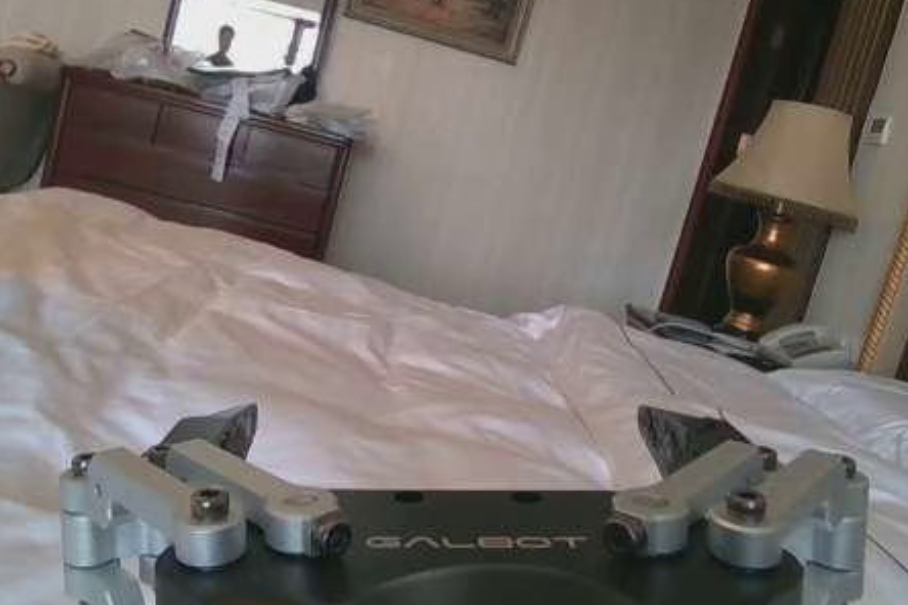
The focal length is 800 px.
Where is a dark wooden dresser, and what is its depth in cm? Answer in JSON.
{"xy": [135, 144], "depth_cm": 318.1}
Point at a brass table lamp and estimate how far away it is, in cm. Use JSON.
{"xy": [794, 170], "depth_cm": 230.3}
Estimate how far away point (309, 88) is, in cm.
357.1
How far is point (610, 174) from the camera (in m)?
3.764
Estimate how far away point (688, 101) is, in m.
3.732
